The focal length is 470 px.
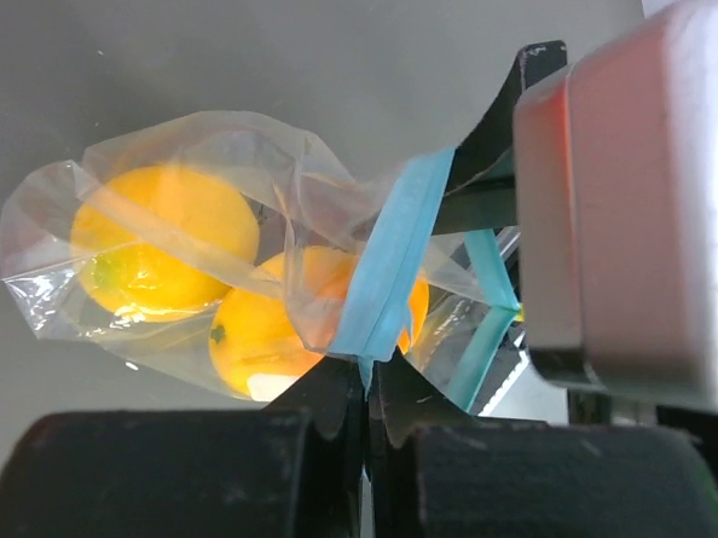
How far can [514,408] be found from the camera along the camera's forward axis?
1.628 feet

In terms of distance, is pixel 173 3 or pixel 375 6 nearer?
pixel 173 3

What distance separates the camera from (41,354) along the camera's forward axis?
0.25 metres

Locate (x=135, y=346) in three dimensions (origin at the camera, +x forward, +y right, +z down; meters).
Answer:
(0.274, -0.130, 0.045)

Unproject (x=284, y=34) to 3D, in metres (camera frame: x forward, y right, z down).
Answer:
(0.281, -0.044, -0.140)

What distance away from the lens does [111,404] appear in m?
0.28

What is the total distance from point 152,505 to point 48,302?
260mm

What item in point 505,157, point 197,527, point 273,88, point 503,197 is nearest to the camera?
point 197,527

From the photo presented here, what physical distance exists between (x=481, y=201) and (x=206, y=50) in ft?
0.63

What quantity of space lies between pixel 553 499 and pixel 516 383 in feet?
1.62

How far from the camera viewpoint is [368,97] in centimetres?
32.1

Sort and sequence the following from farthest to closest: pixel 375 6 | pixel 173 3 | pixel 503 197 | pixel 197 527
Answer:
pixel 375 6 → pixel 173 3 → pixel 503 197 → pixel 197 527

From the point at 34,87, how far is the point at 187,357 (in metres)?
0.16

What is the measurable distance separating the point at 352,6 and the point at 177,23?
0.368 ft

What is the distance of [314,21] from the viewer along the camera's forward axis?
29.0cm

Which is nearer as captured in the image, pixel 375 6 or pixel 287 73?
pixel 287 73

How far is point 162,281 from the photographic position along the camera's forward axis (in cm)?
21.6

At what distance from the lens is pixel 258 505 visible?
3.1 centimetres

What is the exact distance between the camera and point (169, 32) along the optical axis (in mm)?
249

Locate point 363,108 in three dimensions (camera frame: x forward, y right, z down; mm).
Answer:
(321, 3, -109)

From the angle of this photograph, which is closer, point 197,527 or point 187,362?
point 197,527

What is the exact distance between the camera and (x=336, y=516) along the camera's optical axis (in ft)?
0.20
